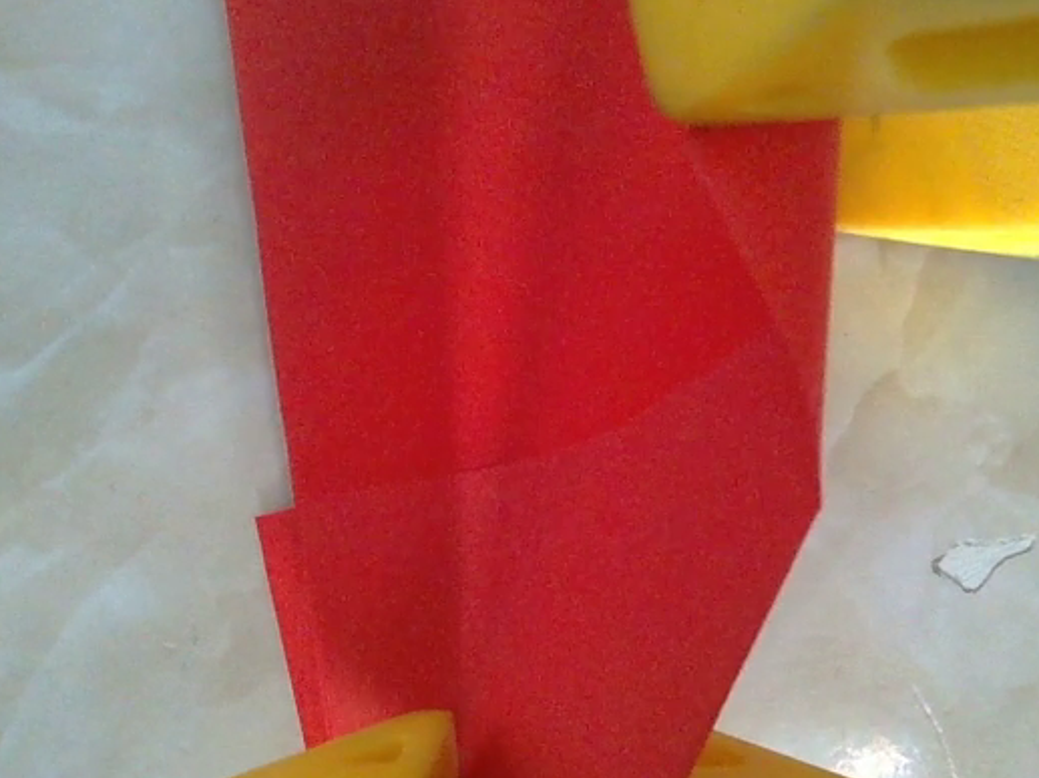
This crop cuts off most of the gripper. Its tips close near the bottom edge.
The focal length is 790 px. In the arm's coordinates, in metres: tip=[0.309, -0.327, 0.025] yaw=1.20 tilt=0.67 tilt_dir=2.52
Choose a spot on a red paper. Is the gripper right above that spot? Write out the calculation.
Red paper: pixel (545, 298)
Where the gripper would land: (546, 753)
Error right in the picture ≈ -0.001 m
Error up in the picture ≈ 0.057 m
Picture right, in the arm's axes = (cos(yaw), sin(yaw)) = (cos(1.20), sin(1.20)) = (0.362, 0.932)
Picture up, in the arm's axes = (-sin(yaw), cos(yaw)) = (-0.932, 0.362)
Move = error right × picture right + error up × picture up = -0.001 × (0.362, 0.932) + 0.057 × (-0.932, 0.362) = (-0.053, 0.020) m
Goal = tip + move = (0.309, -0.327) + (-0.053, 0.020) = (0.256, -0.307) m
Distance to move = √((-0.053)² + 0.020²) = 0.057 m
Lined up (within 0.02 m)? 0.057 ≥ 0.02, so no
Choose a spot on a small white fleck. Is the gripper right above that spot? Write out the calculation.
Small white fleck: pixel (969, 559)
Where the gripper would land: (546, 753)
Error right in the picture ≈ 0.067 m
Error up in the picture ≈ 0.025 m
Picture right, in the arm's axes = (cos(yaw), sin(yaw)) = (cos(1.20), sin(1.20)) = (0.362, 0.932)
Picture up, in the arm's axes = (-sin(yaw), cos(yaw)) = (-0.932, 0.362)
Move = error right × picture right + error up × picture up = 0.067 × (0.362, 0.932) + 0.025 × (-0.932, 0.362) = (0.001, 0.071) m
Goal = tip + move = (0.309, -0.327) + (0.001, 0.071) = (0.310, -0.256) m
Distance to move = √(0.001² + 0.071²) = 0.071 m
Lined up (within 0.02 m)? 0.071 ≥ 0.02, so no
